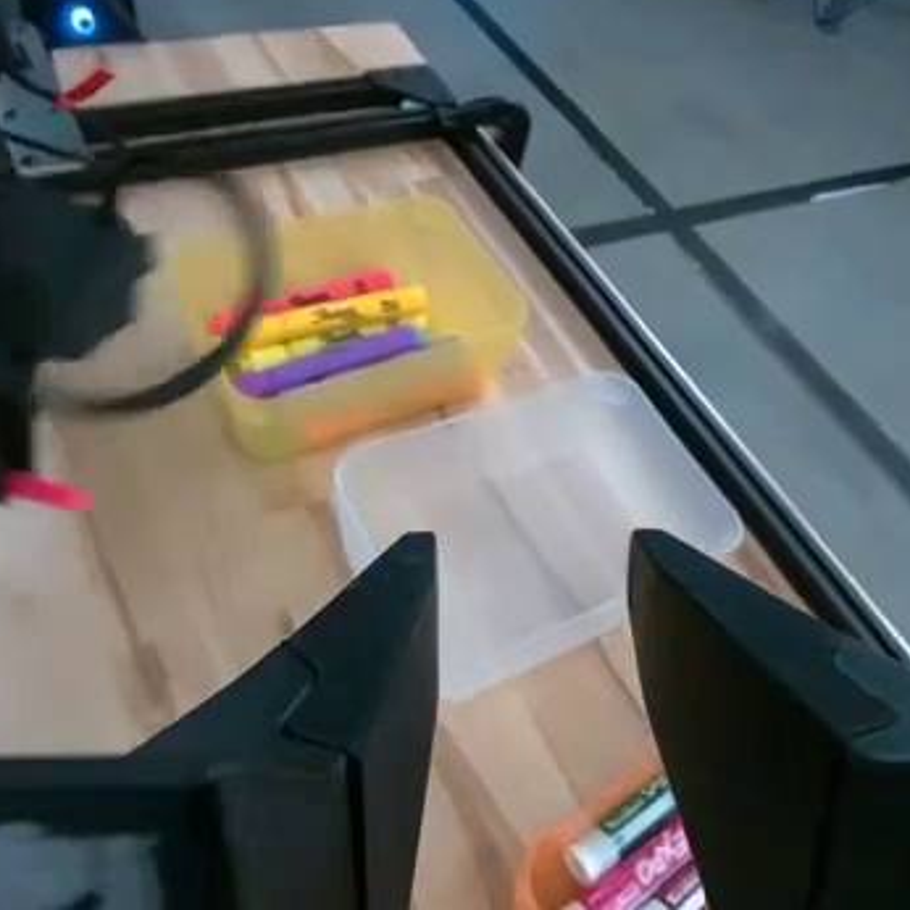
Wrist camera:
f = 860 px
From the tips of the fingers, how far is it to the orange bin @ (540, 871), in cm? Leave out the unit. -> 31.8
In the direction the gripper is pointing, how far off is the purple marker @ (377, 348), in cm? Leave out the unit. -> 40.9
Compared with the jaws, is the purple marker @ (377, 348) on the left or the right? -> left
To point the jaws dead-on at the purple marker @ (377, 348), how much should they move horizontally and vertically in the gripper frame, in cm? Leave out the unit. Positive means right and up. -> -6.7, -8.1
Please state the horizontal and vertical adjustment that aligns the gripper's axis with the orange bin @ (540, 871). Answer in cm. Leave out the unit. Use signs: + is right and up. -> 2.0, -25.6
